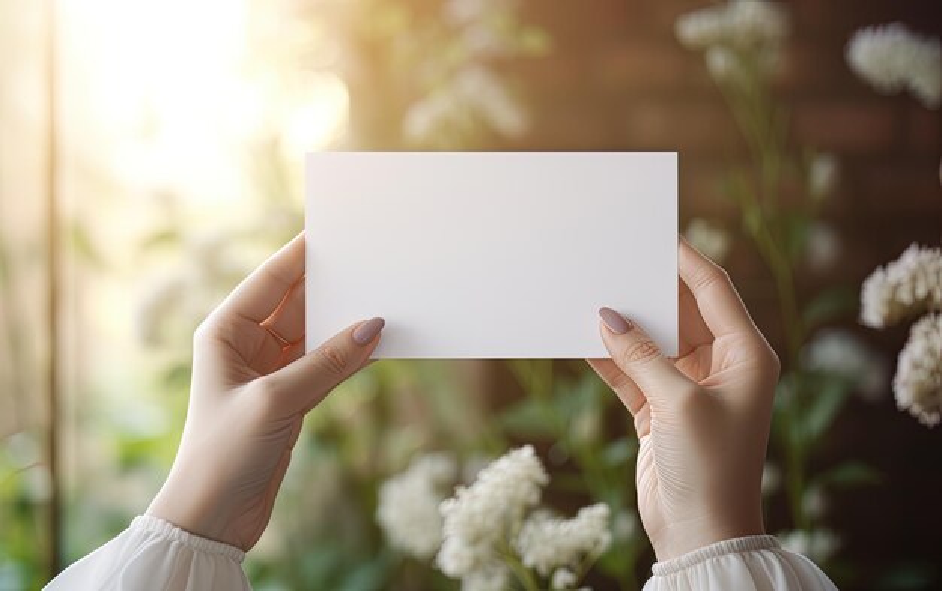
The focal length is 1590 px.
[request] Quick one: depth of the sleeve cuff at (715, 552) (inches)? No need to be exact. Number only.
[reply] 29
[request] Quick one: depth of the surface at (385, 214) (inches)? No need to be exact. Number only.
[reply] 31
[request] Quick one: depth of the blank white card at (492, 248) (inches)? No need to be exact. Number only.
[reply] 32
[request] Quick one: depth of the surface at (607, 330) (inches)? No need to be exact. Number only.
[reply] 31
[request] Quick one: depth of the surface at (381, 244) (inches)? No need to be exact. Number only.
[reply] 31
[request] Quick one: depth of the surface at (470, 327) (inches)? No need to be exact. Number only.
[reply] 31
